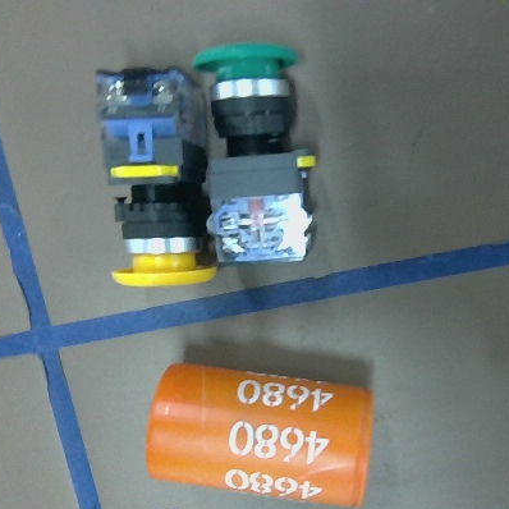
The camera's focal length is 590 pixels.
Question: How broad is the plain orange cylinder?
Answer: 4.3 cm.

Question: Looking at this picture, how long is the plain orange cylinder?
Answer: 7.9 cm.

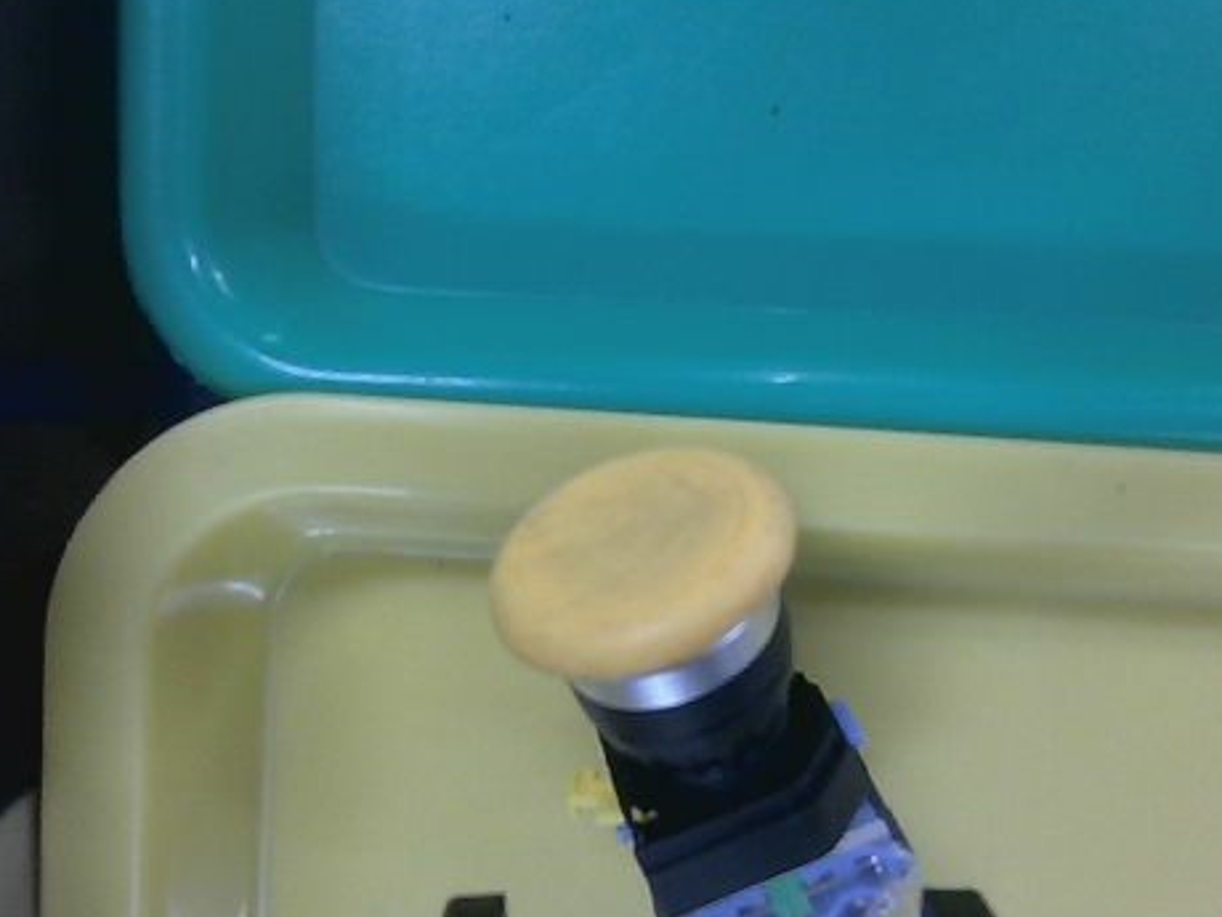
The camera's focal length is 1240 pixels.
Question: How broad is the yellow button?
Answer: 3.8 cm.

